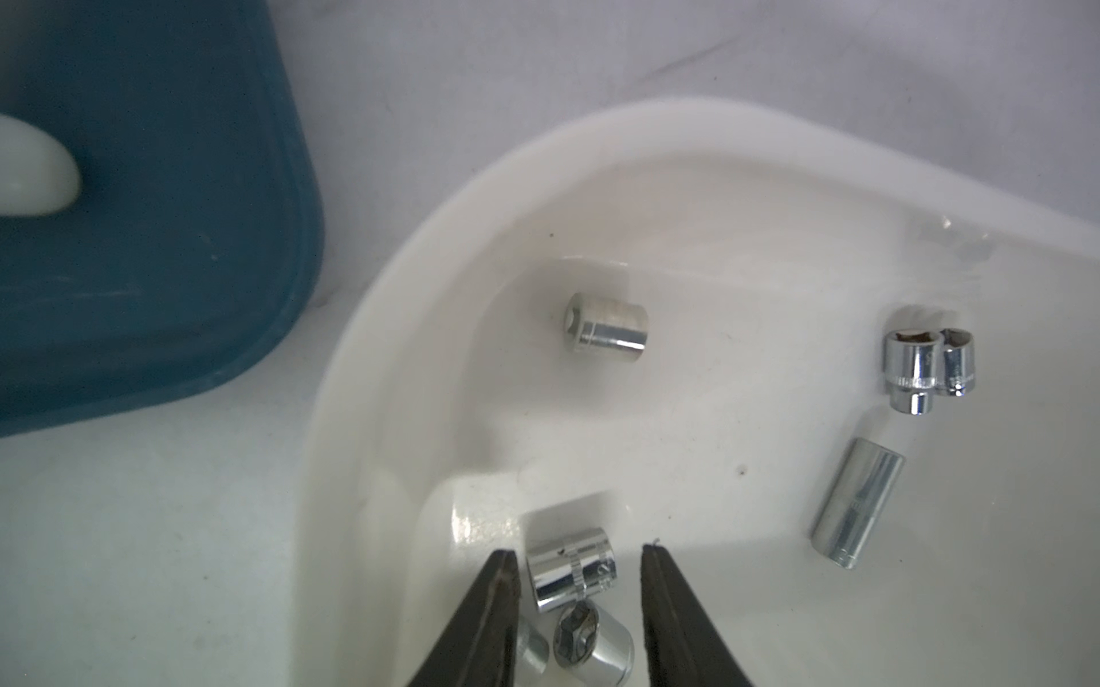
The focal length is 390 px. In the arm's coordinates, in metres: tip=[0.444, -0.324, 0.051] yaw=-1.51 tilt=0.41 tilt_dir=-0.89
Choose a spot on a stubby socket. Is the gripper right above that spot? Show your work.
Stubby socket: pixel (592, 651)
Spot straight below the gripper: (536, 498)
Offset right in the picture ≈ 0.014 m
Offset up in the picture ≈ -0.047 m
Picture right, in the arm's axes = (cos(yaw), sin(yaw)) = (cos(-1.51), sin(-1.51)) = (0.061, -0.998)
Picture up, in the arm's axes = (-sin(yaw), cos(yaw)) = (0.998, 0.061)
Move = offset right × picture right + offset up × picture up = 0.014 × (0.061, -0.998) + (-0.047) × (0.998, 0.061) = (-0.046, -0.017) m
Target = tip + move = (0.444, -0.324) + (-0.046, -0.017) = (0.398, -0.341) m
Length of the move = √((-0.046)² + (-0.017)²) = 0.049 m
Lined up (within 0.02 m)? 0.049 ≥ 0.02, so no
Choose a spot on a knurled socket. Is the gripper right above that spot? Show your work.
Knurled socket: pixel (572, 571)
Spot straight below the gripper: (536, 498)
Offset right in the picture ≈ 0.010 m
Offset up in the picture ≈ -0.023 m
Picture right, in the arm's axes = (cos(yaw), sin(yaw)) = (cos(-1.51), sin(-1.51)) = (0.061, -0.998)
Picture up, in the arm's axes = (-sin(yaw), cos(yaw)) = (0.998, 0.061)
Move = offset right × picture right + offset up × picture up = 0.010 × (0.061, -0.998) + (-0.023) × (0.998, 0.061) = (-0.022, -0.011) m
Target = tip + move = (0.444, -0.324) + (-0.022, -0.011) = (0.422, -0.335) m
Length of the move = √((-0.022)² + (-0.011)²) = 0.025 m
Lined up (within 0.02 m)? 0.025 ≥ 0.02, so no
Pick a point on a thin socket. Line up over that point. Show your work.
Thin socket: pixel (533, 651)
Spot straight below the gripper: (536, 498)
Offset right in the picture ≈ -0.003 m
Offset up in the picture ≈ -0.052 m
Picture right, in the arm's axes = (cos(yaw), sin(yaw)) = (cos(-1.51), sin(-1.51)) = (0.061, -0.998)
Picture up, in the arm's axes = (-sin(yaw), cos(yaw)) = (0.998, 0.061)
Move = offset right × picture right + offset up × picture up = -0.003 × (0.061, -0.998) + (-0.052) × (0.998, 0.061) = (-0.052, 0.000) m
Target = tip + move = (0.444, -0.324) + (-0.052, 0.000) = (0.392, -0.324) m
Length of the move = √((-0.052)² + 0.000²) = 0.052 m
Lined up to begin with (within 0.02 m)? 0.052 ≥ 0.02, so no
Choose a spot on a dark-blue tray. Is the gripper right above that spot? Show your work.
Dark-blue tray: pixel (178, 238)
Spot straight below the gripper: (536, 498)
Offset right in the picture ≈ -0.075 m
Offset up in the picture ≈ 0.073 m
Picture right, in the arm's axes = (cos(yaw), sin(yaw)) = (cos(-1.51), sin(-1.51)) = (0.061, -0.998)
Picture up, in the arm's axes = (-sin(yaw), cos(yaw)) = (0.998, 0.061)
Move = offset right × picture right + offset up × picture up = -0.075 × (0.061, -0.998) + 0.073 × (0.998, 0.061) = (0.068, 0.079) m
Target = tip + move = (0.444, -0.324) + (0.068, 0.079) = (0.512, -0.245) m
Length of the move = √(0.068² + 0.079²) = 0.104 m
Lined up (within 0.02 m)? 0.104 ≥ 0.02, so no
